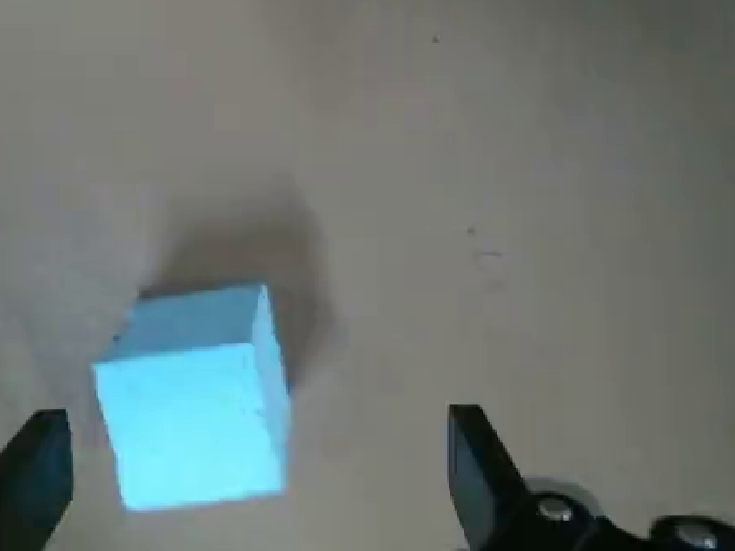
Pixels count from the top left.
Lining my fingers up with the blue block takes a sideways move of 1.2 inches left.
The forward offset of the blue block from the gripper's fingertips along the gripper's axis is 2.7 inches.
